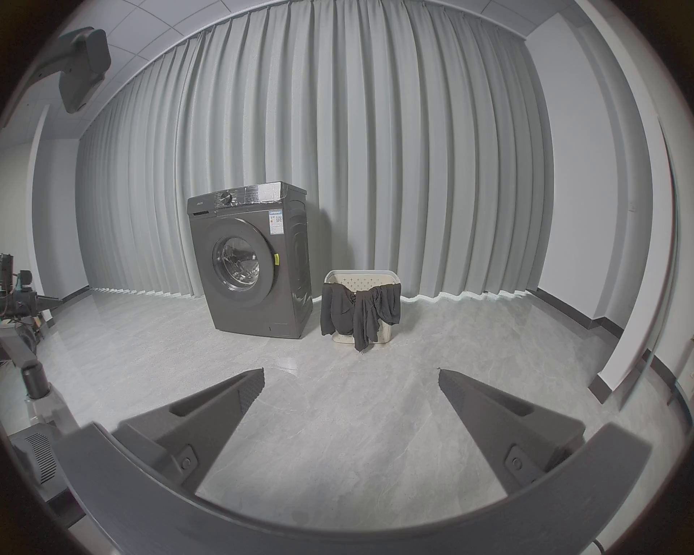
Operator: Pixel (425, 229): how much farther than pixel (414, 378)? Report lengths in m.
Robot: 0.6m
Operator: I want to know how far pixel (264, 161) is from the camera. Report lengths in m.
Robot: 1.2m
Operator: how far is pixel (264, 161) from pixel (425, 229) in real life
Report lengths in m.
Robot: 1.3m
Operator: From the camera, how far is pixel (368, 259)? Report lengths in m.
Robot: 1.4m
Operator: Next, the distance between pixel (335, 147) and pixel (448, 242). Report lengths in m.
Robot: 1.1m
